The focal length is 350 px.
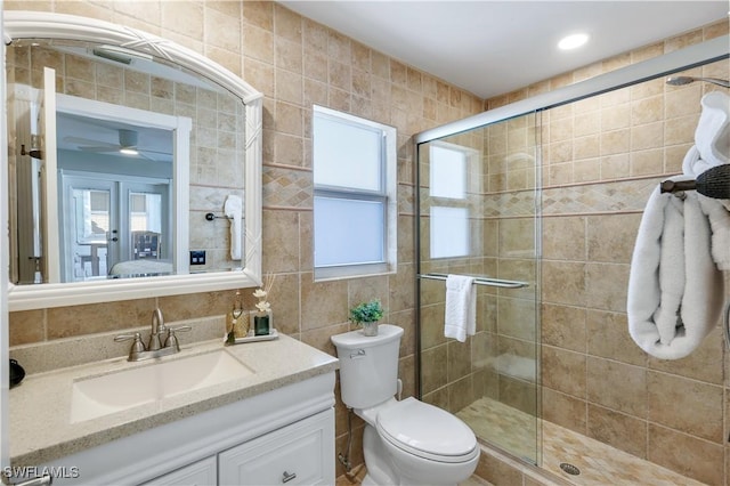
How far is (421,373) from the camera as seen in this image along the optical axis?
92.2 inches

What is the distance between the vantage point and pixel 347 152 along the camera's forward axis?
6.97 feet

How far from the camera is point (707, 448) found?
1.83 metres

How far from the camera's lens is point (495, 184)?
82.9 inches

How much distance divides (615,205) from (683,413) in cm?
119

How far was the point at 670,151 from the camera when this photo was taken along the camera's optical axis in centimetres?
193

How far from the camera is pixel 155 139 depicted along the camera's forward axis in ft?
4.53

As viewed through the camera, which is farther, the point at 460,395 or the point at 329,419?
the point at 460,395

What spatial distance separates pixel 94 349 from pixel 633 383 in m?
2.72

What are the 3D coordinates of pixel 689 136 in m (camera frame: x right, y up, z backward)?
(1.73, 0.57, -1.88)

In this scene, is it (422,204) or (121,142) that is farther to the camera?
(422,204)

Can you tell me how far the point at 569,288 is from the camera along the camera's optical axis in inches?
91.0

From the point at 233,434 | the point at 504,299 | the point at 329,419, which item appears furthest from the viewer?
the point at 504,299

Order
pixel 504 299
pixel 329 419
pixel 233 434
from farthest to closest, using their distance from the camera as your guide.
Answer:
pixel 504 299, pixel 329 419, pixel 233 434

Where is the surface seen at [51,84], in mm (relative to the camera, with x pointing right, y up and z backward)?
(-1065, 537, -1198)

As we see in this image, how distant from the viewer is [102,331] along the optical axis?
1.28m

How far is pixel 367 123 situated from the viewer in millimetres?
2146

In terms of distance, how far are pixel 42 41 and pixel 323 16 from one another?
1162mm

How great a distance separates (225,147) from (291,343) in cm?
89

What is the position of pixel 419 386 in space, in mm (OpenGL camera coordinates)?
(361, -955, -2350)

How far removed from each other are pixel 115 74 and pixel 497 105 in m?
2.51

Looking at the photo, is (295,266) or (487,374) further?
(487,374)

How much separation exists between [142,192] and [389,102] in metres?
1.47
